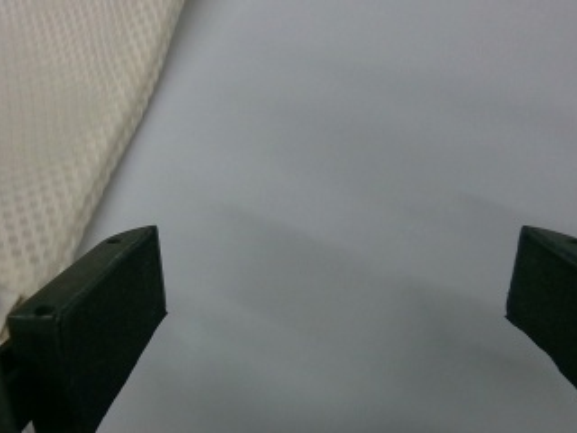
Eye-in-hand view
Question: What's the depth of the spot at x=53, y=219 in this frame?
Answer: 129 millimeters.

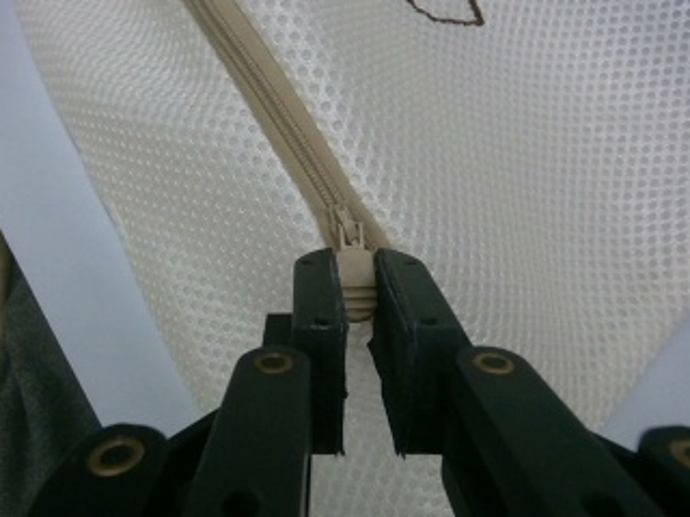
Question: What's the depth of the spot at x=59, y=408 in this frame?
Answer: 183 millimeters.

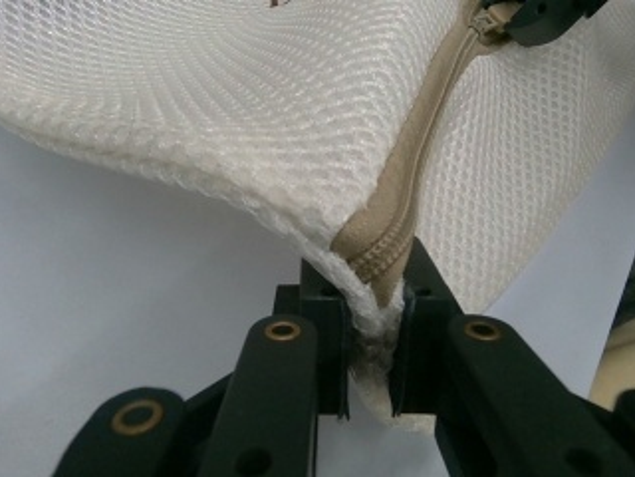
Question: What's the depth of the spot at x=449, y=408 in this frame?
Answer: 71 millimeters.

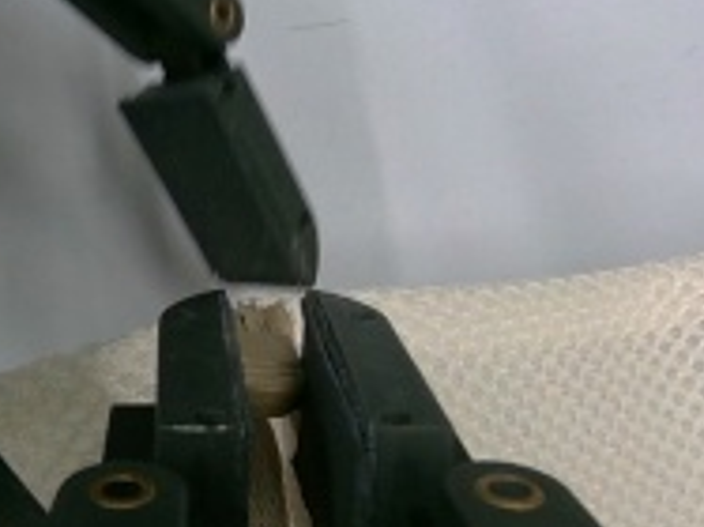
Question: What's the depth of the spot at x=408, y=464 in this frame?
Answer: 73 millimeters.

